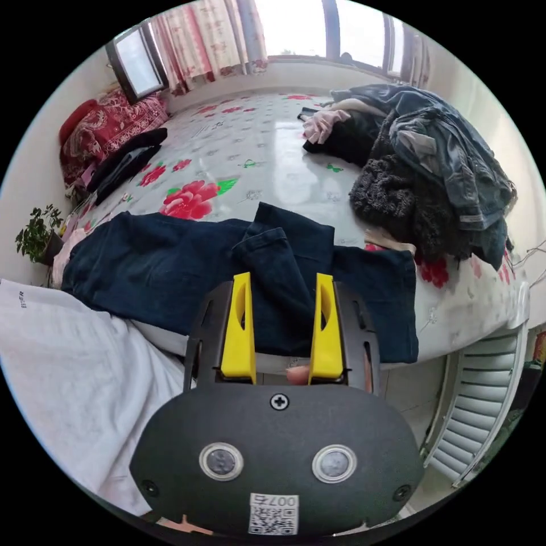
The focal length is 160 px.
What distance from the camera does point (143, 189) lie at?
1.464 ft

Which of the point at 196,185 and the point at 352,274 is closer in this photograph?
the point at 352,274

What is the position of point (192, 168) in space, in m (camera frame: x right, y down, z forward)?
(-0.286, -0.383, 0.436)

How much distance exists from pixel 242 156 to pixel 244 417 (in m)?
0.594

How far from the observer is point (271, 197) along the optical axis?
1.127ft

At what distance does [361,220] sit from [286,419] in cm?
37.3

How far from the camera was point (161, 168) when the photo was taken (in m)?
0.483

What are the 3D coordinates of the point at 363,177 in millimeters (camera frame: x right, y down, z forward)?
(219, -248, 308)

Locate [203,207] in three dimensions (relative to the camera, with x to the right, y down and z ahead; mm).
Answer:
(-178, -176, 353)

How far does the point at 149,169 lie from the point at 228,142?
0.409 metres

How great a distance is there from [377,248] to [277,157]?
1.271ft

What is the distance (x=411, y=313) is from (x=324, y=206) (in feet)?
0.943

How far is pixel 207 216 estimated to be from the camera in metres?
0.340

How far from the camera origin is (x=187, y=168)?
44.4 centimetres

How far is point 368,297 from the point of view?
0.822 feet

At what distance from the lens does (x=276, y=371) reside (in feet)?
0.758

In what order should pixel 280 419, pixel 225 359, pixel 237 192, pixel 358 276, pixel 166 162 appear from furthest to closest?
pixel 166 162, pixel 237 192, pixel 358 276, pixel 225 359, pixel 280 419

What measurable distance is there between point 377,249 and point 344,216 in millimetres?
101

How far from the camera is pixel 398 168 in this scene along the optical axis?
0.818ft

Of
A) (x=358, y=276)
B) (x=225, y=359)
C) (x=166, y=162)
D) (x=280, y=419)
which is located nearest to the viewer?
(x=280, y=419)

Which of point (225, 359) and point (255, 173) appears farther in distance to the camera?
point (255, 173)

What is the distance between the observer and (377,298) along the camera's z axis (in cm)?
24.8

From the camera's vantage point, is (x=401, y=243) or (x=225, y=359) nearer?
(x=225, y=359)
